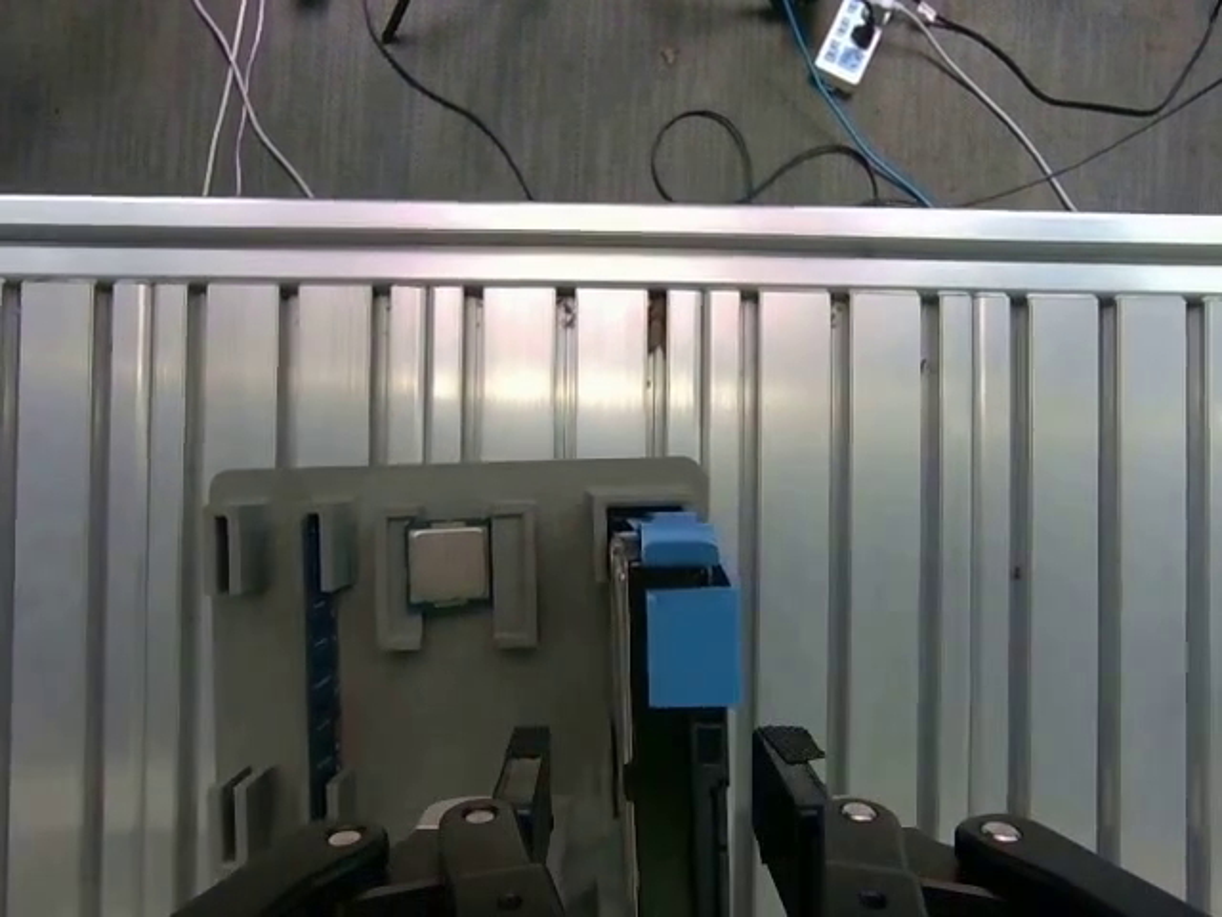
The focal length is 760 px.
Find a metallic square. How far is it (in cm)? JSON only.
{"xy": [447, 554], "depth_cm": 30.7}
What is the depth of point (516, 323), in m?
0.33
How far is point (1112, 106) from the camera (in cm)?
120.7
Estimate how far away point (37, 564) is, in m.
0.32
